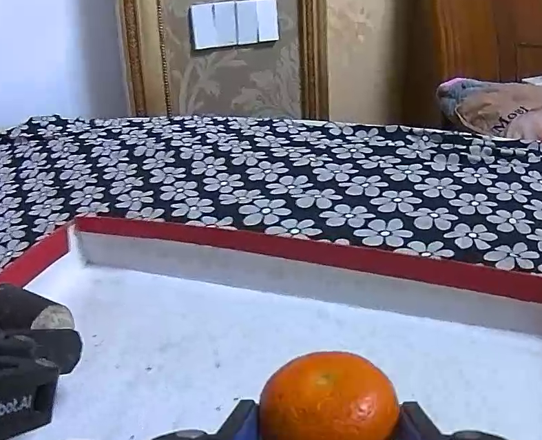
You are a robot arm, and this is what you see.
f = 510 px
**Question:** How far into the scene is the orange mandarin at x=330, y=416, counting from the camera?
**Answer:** Somewhere near 4.9 inches.

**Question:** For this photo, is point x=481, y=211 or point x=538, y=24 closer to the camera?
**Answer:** Point x=481, y=211 is nearer.

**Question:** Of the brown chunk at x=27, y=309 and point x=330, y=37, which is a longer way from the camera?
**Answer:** It's point x=330, y=37.

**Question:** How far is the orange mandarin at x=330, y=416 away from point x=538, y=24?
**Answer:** I get 54.4 inches.

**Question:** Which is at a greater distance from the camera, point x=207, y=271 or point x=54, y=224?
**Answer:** It would be point x=54, y=224.

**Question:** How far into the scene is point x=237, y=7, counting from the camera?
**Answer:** Point x=237, y=7 sits about 38.0 inches away.

